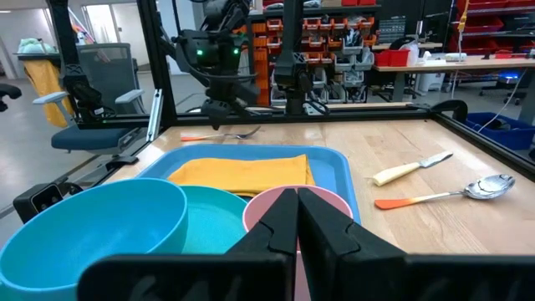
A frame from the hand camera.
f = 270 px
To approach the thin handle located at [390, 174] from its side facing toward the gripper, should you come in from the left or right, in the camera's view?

left

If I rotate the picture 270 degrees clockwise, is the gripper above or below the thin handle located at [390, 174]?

below

